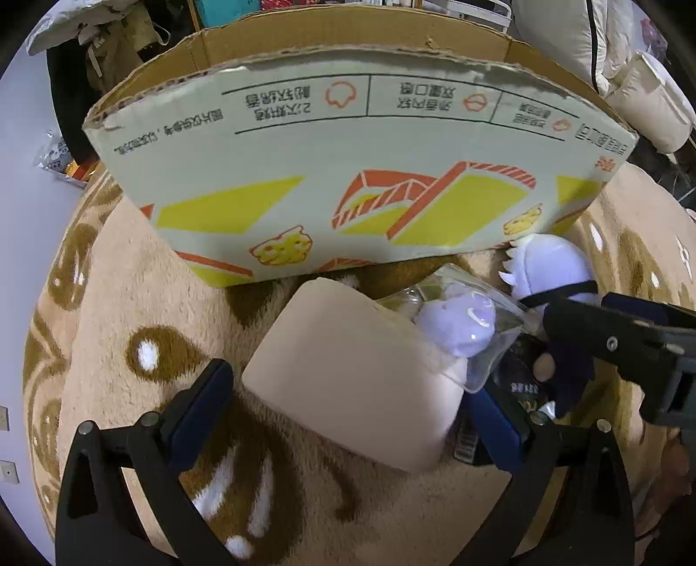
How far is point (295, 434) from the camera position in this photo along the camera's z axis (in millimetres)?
116

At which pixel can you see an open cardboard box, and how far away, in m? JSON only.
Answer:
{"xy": [348, 174], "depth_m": 0.081}

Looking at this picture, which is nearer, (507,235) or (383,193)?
(383,193)

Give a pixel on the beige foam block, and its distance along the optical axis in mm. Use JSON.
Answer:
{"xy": [356, 379], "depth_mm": 81}

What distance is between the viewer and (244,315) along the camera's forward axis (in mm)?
136

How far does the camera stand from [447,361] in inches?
3.47

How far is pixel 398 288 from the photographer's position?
0.144 m

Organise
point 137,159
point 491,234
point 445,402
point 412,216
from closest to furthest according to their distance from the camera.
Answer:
1. point 137,159
2. point 445,402
3. point 412,216
4. point 491,234

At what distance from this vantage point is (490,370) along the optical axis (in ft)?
0.283

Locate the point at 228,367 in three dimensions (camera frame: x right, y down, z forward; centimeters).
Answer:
(-5.0, 3.6, 10.3)

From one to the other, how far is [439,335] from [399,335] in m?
0.014

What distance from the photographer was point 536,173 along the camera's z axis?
8.6cm

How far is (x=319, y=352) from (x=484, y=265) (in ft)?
0.388

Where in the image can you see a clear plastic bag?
[461,325]

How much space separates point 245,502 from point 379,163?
0.547 feet

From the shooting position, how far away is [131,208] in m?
0.175

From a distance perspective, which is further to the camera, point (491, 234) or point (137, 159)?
point (491, 234)

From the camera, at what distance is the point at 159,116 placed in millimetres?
45

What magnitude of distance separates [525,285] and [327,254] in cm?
10.2

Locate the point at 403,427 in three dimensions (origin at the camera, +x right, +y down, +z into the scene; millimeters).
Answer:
(20, 47, 78)
